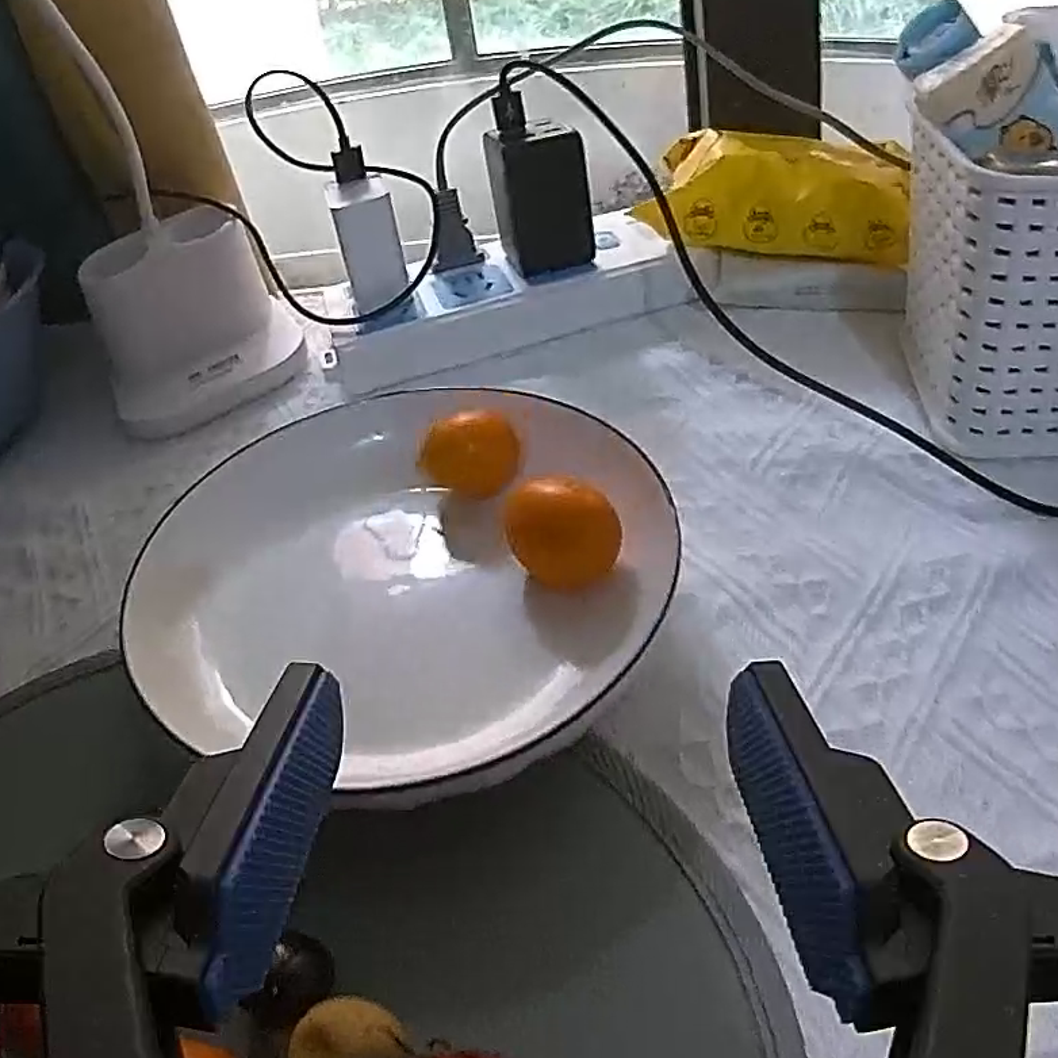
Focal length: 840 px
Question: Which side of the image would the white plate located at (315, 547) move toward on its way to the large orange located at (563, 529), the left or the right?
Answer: right

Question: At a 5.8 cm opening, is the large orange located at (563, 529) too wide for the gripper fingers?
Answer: no

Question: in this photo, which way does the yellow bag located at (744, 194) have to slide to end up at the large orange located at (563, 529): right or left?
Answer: left

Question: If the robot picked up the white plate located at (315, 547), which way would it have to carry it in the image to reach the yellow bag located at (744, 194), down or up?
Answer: up

